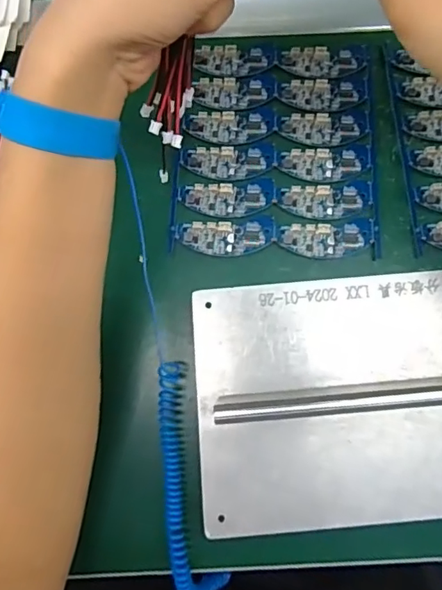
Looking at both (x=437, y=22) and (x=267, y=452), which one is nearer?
(x=437, y=22)

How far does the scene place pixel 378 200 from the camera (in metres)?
0.334

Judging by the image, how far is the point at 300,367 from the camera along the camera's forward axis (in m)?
0.324

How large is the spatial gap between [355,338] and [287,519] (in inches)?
4.34

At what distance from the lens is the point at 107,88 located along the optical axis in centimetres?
22.1

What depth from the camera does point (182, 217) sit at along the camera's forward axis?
343 mm

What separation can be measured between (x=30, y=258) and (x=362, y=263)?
0.207 meters

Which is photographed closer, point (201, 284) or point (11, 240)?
point (11, 240)

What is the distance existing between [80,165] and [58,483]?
15.6cm

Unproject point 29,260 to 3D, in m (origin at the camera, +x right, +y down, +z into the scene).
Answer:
(-0.084, -0.017, 0.228)

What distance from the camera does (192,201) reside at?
0.340 m

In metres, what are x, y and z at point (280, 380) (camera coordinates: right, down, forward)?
(0.037, 0.050, 0.324)

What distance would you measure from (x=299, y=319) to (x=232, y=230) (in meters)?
0.072

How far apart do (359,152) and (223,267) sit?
12.2cm

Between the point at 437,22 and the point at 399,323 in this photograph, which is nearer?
the point at 437,22

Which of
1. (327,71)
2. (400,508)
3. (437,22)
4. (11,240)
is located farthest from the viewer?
(327,71)

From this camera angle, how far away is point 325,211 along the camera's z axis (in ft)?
1.092

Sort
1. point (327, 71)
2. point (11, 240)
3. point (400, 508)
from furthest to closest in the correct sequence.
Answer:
point (327, 71) > point (400, 508) > point (11, 240)

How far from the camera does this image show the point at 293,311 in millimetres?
326

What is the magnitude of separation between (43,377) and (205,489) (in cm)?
12.6

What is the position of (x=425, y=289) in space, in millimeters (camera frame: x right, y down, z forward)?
(130, -5, 321)

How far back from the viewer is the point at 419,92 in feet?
1.107

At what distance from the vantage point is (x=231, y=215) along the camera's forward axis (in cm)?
33.8
